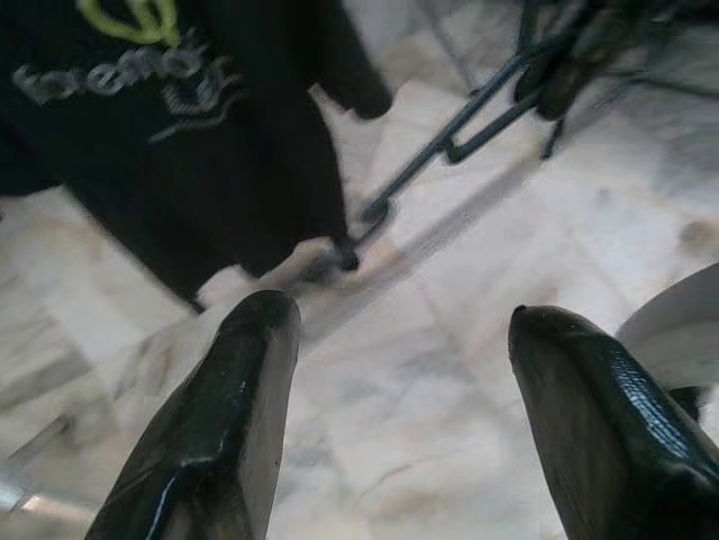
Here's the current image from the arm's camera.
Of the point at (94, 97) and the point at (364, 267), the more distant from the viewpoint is the point at (364, 267).
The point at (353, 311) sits 91.0 cm from the camera.
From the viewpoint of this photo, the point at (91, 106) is 44.4 cm away.
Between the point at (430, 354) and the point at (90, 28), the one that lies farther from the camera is the point at (430, 354).
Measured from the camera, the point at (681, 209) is 87.9 cm away.
